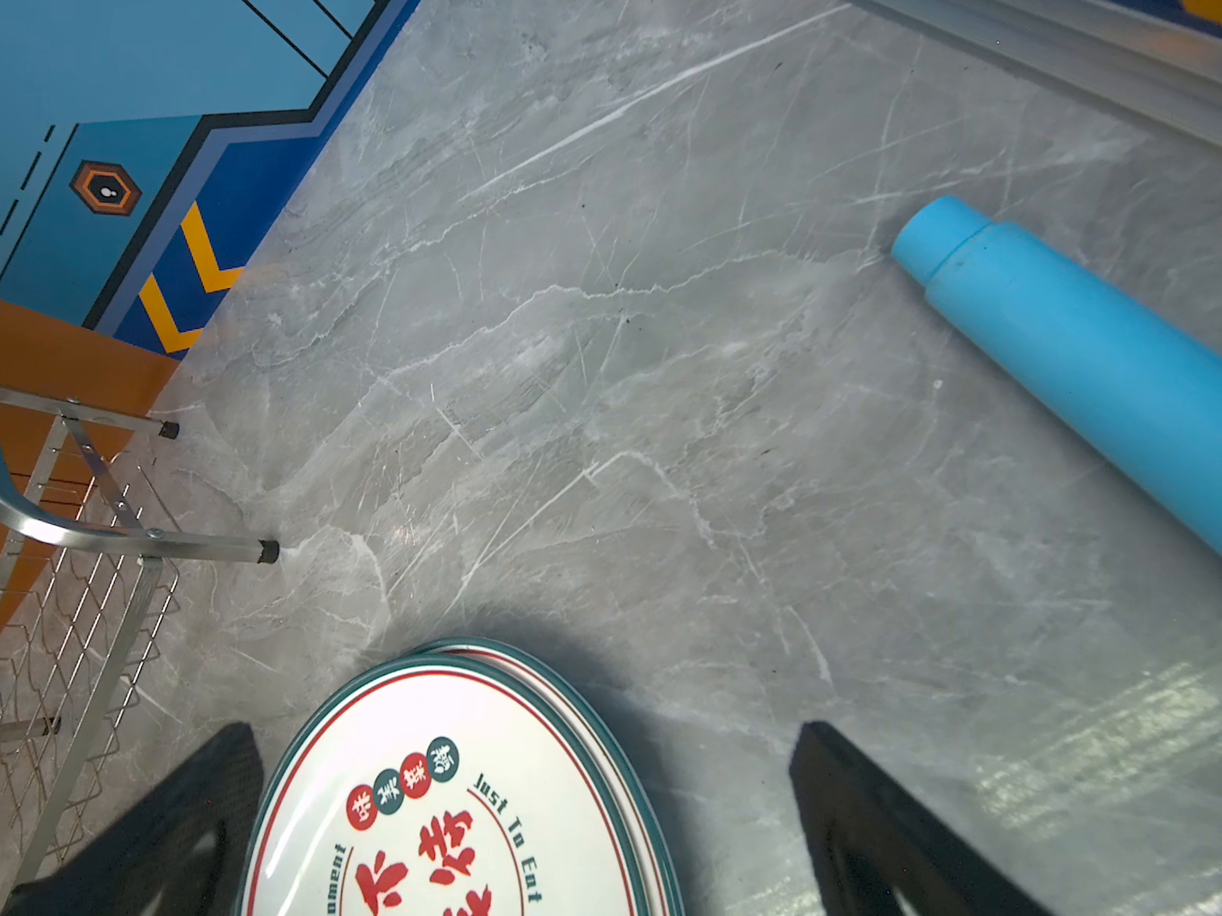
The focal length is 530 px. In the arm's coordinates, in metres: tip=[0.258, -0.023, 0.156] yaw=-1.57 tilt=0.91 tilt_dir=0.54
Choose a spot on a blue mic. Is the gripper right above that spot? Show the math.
Blue mic: pixel (1099, 385)
Going straight down, the gripper lands at: (726, 669)
Gap right in the picture ≈ 0.117 m
Gap up in the picture ≈ 0.078 m
Picture right, in the arm's axes = (cos(yaw), sin(yaw)) = (cos(-1.57), sin(-1.57)) = (0.001, -1.000)
Picture up, in the arm's axes = (-sin(yaw), cos(yaw)) = (1.000, 0.001)
Move = gap right × picture right + gap up × picture up = 0.117 × (0.001, -1.000) + 0.078 × (1.000, 0.001) = (0.078, -0.117) m
Target = tip + move = (0.258, -0.023) + (0.078, -0.117) = (0.336, -0.140) m
Length of the move = √(0.078² + (-0.117)²) = 0.141 m
Lined up (within 0.02 m)? 0.141 ≥ 0.02, so no
